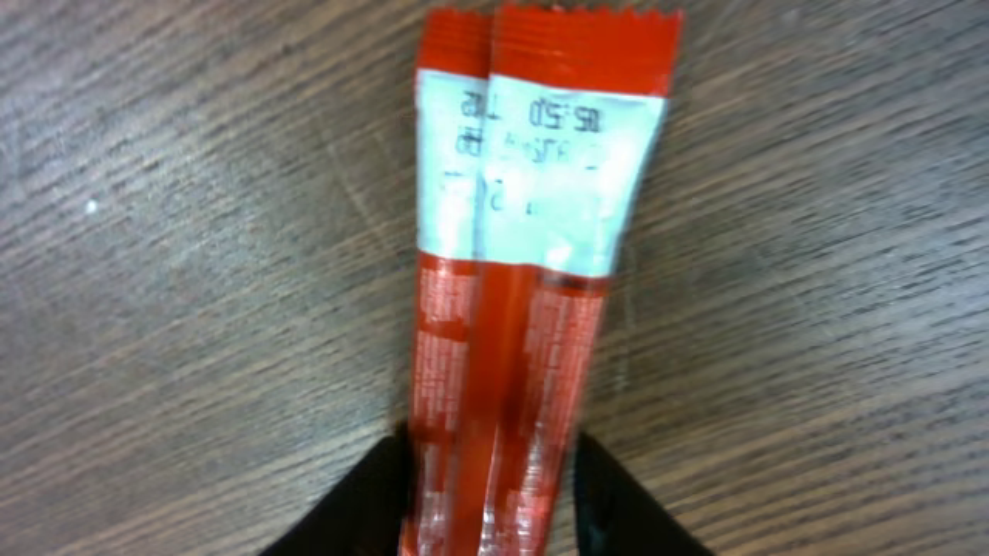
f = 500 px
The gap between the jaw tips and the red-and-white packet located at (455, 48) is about 71 mm.
